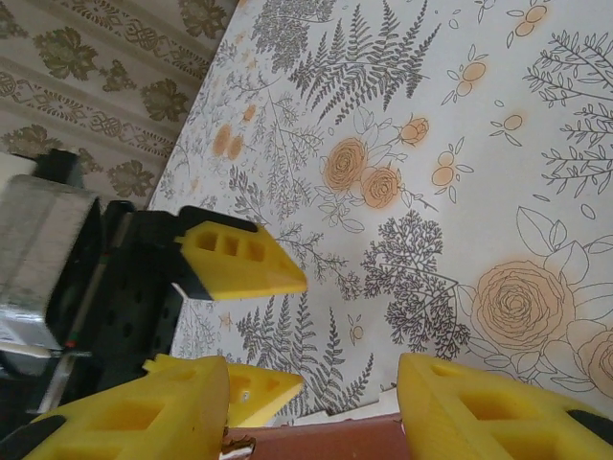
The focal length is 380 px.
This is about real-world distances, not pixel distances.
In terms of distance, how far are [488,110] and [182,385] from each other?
19.4 cm

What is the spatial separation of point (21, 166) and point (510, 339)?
0.641 feet

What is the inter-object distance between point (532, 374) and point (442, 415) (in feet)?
0.373

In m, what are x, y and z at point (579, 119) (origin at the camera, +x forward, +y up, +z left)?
(0.162, 0.048, -0.119)

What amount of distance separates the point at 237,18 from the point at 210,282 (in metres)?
0.435

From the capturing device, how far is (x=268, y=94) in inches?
14.86

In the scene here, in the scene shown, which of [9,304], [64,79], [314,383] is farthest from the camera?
[64,79]

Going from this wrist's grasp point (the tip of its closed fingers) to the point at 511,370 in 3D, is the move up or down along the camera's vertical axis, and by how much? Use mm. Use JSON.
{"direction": "down", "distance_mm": 24}

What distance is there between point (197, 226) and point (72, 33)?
0.488 metres

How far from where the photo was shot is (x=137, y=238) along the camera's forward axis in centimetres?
17.2

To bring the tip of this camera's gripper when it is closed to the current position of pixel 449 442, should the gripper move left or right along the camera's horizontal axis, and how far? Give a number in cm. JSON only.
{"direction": "right", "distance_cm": 2.2}

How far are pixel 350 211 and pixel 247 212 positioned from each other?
5.16 inches

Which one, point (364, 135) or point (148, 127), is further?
point (148, 127)

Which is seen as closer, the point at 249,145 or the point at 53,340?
the point at 53,340

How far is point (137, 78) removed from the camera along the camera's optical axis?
0.556 meters

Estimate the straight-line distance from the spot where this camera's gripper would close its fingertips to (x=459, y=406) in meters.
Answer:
0.038

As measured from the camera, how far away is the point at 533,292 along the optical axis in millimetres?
159

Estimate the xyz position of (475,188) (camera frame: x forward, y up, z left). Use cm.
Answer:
(19.0, 2.1, -8.5)

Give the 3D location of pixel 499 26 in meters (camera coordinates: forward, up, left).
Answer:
(0.202, 0.111, -0.104)

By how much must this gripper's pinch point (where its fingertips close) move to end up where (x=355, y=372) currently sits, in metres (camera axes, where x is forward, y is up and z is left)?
(0.124, -0.047, -0.026)

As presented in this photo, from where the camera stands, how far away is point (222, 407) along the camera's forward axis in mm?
86

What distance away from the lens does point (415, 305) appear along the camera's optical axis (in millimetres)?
200

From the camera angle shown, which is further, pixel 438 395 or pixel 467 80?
pixel 467 80

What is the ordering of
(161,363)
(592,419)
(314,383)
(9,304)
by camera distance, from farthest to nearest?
1. (314,383)
2. (161,363)
3. (9,304)
4. (592,419)

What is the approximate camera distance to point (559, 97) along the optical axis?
0.170 m

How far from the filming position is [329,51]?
0.316m

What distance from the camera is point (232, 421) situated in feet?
0.464
